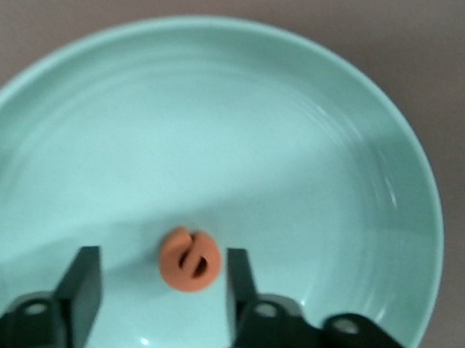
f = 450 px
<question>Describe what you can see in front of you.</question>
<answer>A shiny, round, mint-green plate sits on a plain brownish-grey surface, partly cut off by the edges of the view. On it is a small, rounded orange object with a slanted bar across its opening. Your two black gripper fingers reach in from the bottom, on either side of the orange object.</answer>
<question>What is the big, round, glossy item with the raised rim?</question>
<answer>A plate</answer>
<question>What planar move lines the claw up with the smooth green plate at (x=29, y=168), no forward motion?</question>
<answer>left: 5.1 centimetres, then up: 3.8 centimetres</answer>
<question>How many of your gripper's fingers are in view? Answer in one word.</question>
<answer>Two</answer>
